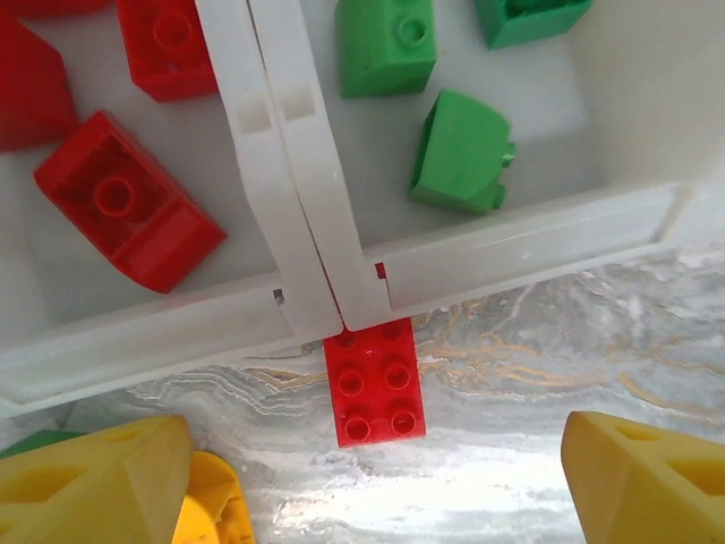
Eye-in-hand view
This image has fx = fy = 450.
up or down, tool frame, gripper line to the tray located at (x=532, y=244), how far
[centimeters]
Answer:
Roughly 2 centimeters up.
The tray sits on which side of the fingers, left or right?
Answer:
Should be right.
Tell me how much farther the gripper must advance to line up with the red lego. [centimeters]
Answer:
Close to 5 centimeters.
Along the line the hand is pointing, how far ahead of the fingertips does the tray lie, in centimeters?
Answer:
Looks like 5 centimeters.
